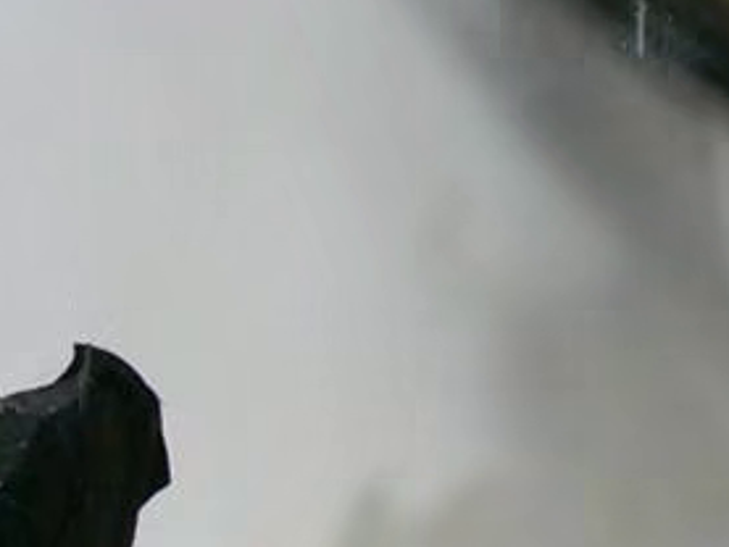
What's the range from the camera to the spot at column 403, row 443? 43.6cm
The spot at column 485, row 464 and the spot at column 380, row 506: which one is nearer to the camera? the spot at column 380, row 506
From where this photo was taken, how far away is the spot at column 69, row 543? 8.5cm
Check: the spot at column 503, row 437 nearer than 70cm to camera? yep
How much distance separates the camera from the spot at column 456, row 316? 49.9cm
